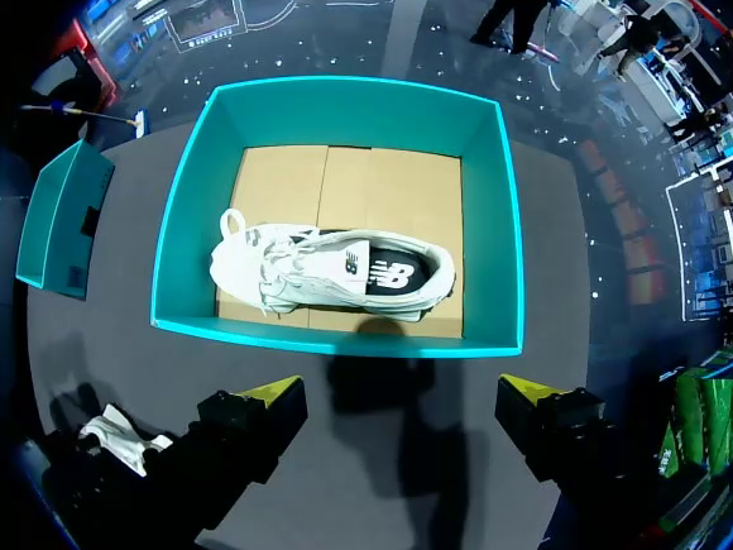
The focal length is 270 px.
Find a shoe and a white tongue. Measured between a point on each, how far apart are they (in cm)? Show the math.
Shoe: pixel (278, 268), depth ≈ 24.5 cm
White tongue: pixel (343, 262), depth ≈ 25.4 cm
Difference in the image plane ≈ 6.5 cm
Depth difference = 25.4 - 24.5 = 0.9 cm
Total distance = √(difference in the image plane² + depth difference²) = √(6.5² + 0.9²) = 6.6 cm
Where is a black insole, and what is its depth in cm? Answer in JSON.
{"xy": [399, 272], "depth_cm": 30.5}
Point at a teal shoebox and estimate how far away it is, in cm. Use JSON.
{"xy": [310, 110], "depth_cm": 28.4}
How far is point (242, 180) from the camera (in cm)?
33.4
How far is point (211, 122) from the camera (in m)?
0.225
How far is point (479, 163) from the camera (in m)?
0.323
